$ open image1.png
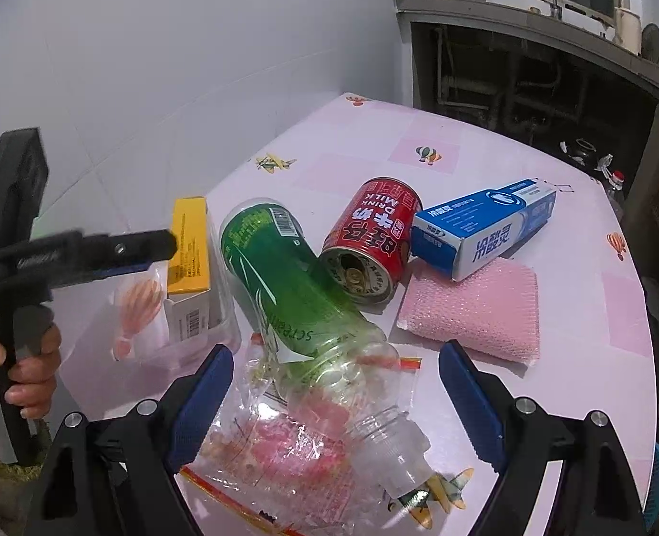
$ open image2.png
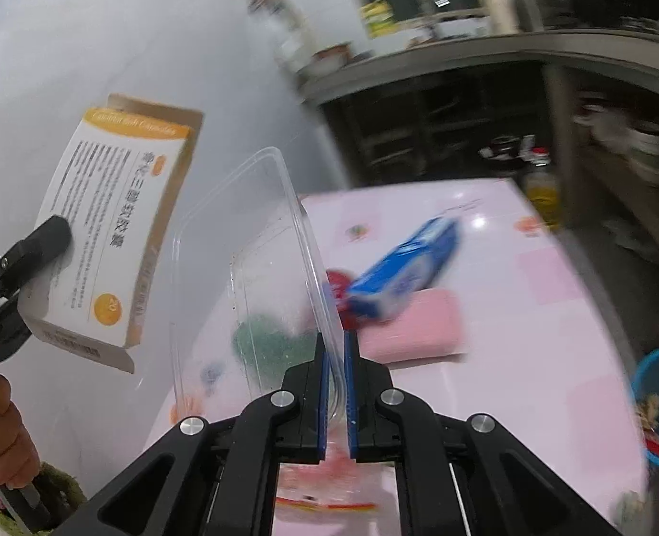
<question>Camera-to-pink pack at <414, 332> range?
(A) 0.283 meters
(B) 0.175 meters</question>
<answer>A</answer>
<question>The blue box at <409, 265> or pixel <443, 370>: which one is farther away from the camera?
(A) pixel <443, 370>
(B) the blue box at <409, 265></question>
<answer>B</answer>
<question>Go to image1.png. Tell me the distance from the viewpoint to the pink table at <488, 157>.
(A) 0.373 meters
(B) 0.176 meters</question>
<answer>A</answer>
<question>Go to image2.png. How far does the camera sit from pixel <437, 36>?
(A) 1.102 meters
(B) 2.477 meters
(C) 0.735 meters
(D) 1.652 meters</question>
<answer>A</answer>
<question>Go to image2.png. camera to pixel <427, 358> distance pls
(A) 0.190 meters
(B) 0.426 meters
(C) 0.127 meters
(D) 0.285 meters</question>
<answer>D</answer>
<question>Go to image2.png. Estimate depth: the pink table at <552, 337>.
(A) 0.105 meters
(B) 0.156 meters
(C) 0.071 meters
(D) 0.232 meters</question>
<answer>D</answer>
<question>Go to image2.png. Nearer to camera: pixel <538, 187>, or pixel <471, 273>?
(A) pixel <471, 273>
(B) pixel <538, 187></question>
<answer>A</answer>
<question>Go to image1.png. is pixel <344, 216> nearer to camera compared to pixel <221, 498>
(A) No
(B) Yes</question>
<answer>A</answer>
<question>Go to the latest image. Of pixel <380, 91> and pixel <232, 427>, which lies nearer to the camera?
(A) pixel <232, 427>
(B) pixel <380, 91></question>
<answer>A</answer>
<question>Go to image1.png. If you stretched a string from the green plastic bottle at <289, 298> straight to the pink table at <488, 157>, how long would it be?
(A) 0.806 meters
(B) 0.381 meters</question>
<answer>B</answer>
